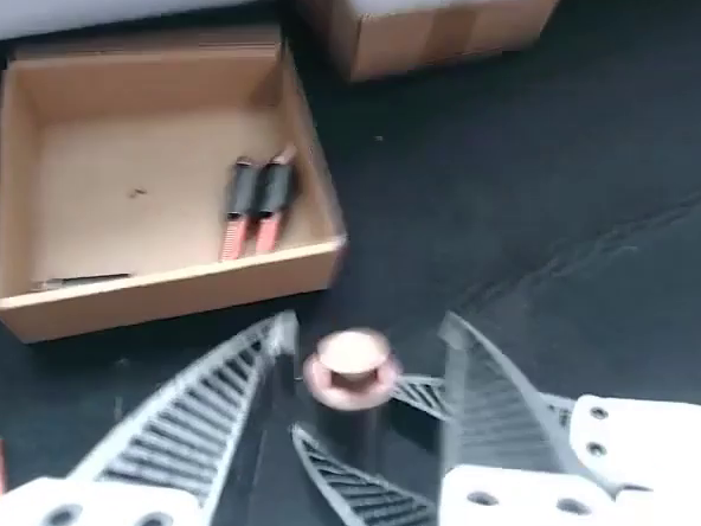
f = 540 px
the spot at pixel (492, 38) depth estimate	380 millimeters
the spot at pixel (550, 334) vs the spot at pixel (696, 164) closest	The spot at pixel (550, 334)
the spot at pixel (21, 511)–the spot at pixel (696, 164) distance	406 millimeters
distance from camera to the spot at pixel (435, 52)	368 millimeters
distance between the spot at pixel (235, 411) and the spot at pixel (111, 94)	258 millimeters
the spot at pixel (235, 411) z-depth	97 millimeters
